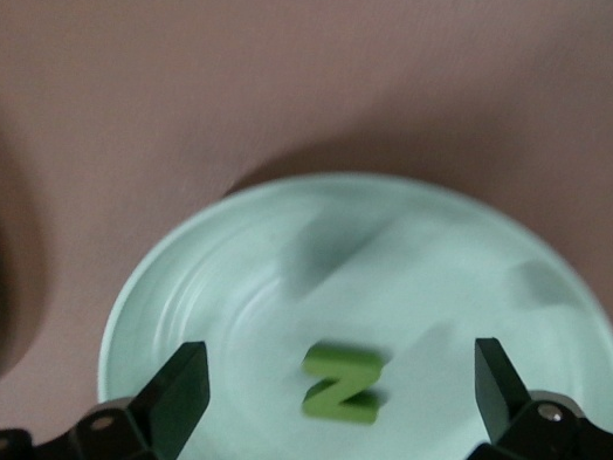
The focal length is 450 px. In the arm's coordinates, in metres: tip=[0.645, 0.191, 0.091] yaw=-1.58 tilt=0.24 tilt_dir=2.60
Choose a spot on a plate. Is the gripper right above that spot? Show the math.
Plate: pixel (231, 273)
Where the gripper would land: (366, 261)
Gap right in the picture ≈ -0.068 m
Gap up in the picture ≈ -0.008 m
Picture right, in the arm's axes = (cos(yaw), sin(yaw)) = (cos(-1.58), sin(-1.58)) = (-0.009, -1.000)
Picture up, in the arm's axes = (-sin(yaw), cos(yaw)) = (1.000, -0.009)
Move = gap right × picture right + gap up × picture up = -0.068 × (-0.009, -1.000) + (-0.008) × (1.000, -0.009) = (-0.007, 0.068) m
New position = tip + move = (0.645, 0.191) + (-0.007, 0.068) = (0.638, 0.259) m
Length of the move = √((-0.007)² + 0.068²) = 0.068 m
Lined up (within 0.02 m)? 0.068 ≥ 0.02, so no
